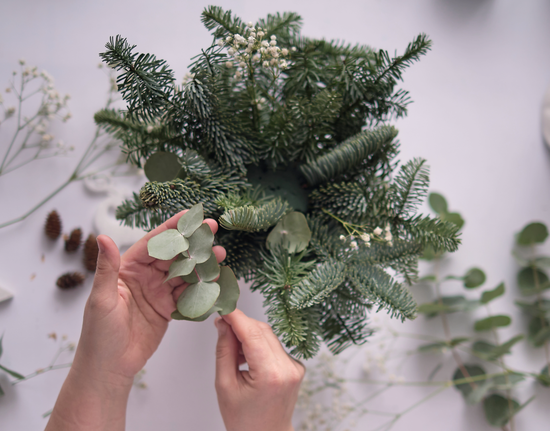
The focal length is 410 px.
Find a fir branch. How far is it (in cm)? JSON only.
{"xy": [347, 155], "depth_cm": 36.3}
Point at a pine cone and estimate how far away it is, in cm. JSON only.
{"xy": [91, 252], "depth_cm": 51.9}
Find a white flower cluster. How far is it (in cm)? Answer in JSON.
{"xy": [254, 51], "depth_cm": 34.7}
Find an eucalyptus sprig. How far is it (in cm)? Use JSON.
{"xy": [196, 267], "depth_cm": 33.5}
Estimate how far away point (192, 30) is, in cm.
54.6
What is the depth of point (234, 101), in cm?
37.7
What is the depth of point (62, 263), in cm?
53.2
